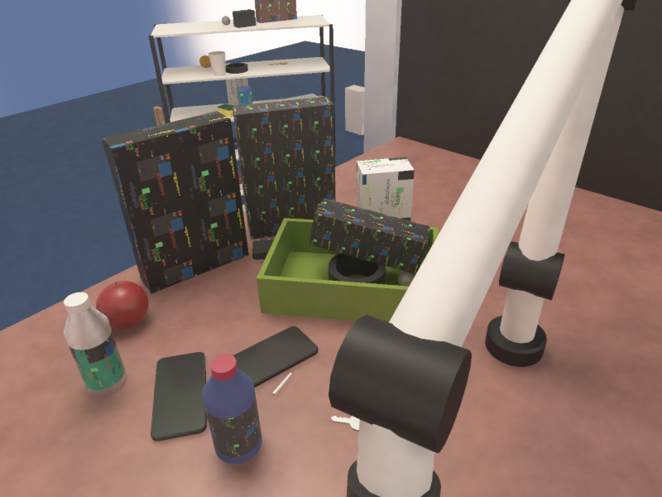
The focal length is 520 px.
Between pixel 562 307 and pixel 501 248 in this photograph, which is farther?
pixel 562 307

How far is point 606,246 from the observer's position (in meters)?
1.052

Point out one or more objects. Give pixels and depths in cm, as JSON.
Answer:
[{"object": "plug", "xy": [261, 248], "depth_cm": 104.3}, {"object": "box", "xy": [386, 186], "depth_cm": 101.3}, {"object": "bottle", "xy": [232, 411], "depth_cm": 60.6}]

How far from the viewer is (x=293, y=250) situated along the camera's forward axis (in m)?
1.056

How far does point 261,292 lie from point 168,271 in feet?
0.659

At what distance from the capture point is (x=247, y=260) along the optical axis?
104.0 centimetres

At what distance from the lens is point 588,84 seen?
637mm

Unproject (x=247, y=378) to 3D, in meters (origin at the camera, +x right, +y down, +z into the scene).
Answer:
(-0.101, 0.157, 0.628)

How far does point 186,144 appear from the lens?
2.853ft

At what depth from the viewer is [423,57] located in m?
1.403

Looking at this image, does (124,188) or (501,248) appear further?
(124,188)

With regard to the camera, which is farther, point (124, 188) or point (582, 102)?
point (124, 188)

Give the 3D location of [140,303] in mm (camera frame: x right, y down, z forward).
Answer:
(-313, 90, 853)

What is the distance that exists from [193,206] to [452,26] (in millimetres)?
828

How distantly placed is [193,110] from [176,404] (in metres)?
2.131

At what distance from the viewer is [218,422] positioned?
0.618 m

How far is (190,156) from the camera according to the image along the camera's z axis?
0.883 metres

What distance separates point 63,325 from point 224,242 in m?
0.313
